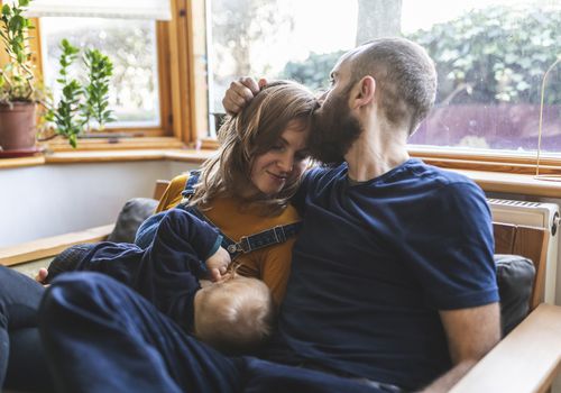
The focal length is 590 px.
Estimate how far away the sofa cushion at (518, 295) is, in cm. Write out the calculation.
Edge pixels: (497, 254), (505, 336)
True size ≈ 20.1 cm
Size in the image = √((505 − 497)² + (336 − 254)²) = 82 px
Depth = focal length × true size / size in the image = 590 × 20.1 / 82 = 144.6 cm
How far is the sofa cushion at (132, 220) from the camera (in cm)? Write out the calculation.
Edge pixels: (147, 197), (114, 242)
True size ≈ 20.5 cm
Size in the image = √((147 − 114)² + (242 − 197)²) = 56 px
Depth = focal length × true size / size in the image = 590 × 20.5 / 56 = 216.0 cm
